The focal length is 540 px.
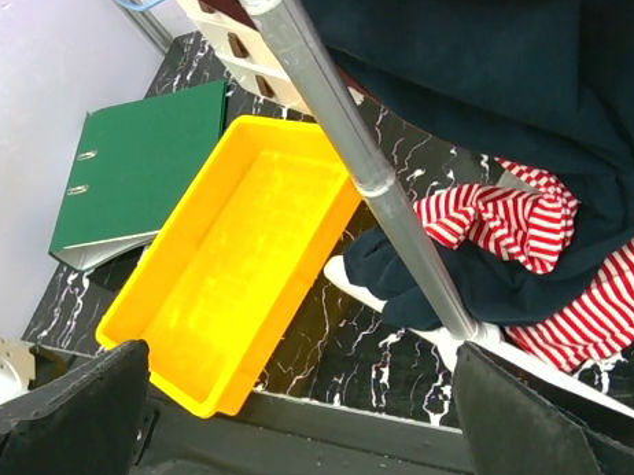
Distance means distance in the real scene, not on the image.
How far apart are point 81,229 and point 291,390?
1.546ft

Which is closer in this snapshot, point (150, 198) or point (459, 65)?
point (459, 65)

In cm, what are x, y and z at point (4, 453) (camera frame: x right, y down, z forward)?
(-4.6, 3.2, 7.5)

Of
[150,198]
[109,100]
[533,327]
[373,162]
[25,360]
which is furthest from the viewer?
[109,100]

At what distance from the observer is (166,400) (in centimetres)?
65.2

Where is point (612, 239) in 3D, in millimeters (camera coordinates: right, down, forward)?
(237, 2, 435)

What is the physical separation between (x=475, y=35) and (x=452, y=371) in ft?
0.96

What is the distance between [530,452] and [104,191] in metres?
0.88

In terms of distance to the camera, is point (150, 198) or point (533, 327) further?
point (150, 198)

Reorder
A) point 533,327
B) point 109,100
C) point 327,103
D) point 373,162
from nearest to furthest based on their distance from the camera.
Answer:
point 327,103 → point 373,162 → point 533,327 → point 109,100

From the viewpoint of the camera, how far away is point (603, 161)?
1.307 feet

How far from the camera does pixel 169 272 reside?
0.74m

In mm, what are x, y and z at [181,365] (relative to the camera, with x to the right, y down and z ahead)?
(-172, 163, 668)

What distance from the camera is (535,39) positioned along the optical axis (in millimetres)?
342

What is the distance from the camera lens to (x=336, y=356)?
0.57 metres

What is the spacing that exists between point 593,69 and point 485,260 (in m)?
0.17

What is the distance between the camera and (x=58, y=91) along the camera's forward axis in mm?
974

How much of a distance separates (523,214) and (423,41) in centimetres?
18.9

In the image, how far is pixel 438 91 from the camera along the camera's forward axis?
14.56 inches

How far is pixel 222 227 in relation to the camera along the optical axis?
771mm

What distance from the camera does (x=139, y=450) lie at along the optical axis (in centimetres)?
62.8

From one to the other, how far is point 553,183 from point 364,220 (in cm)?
25.5
